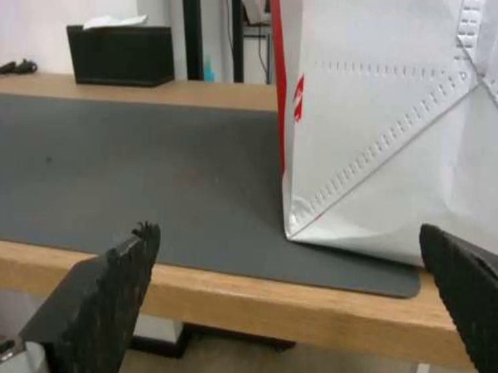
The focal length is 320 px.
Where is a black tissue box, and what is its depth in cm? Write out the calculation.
Pixel: (121, 53)
Endpoints: (71, 56), (172, 56)
Apparent size = 172 - 71 = 101 px
Real size ~ 23.1 cm
Depth = focal length * real size / apparent size = 320 * 23.1 / 101 = 73.2 cm
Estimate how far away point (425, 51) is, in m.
0.203
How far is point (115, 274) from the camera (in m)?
0.098
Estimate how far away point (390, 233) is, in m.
0.243
